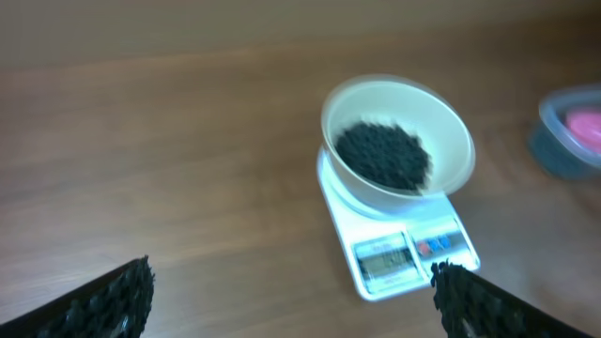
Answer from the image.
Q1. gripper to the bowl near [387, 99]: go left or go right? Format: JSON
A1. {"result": "right"}

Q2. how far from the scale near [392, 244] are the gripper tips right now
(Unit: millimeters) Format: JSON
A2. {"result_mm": 285}

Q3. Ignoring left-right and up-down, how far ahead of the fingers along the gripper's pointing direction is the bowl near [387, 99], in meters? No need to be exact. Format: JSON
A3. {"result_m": 0.33}

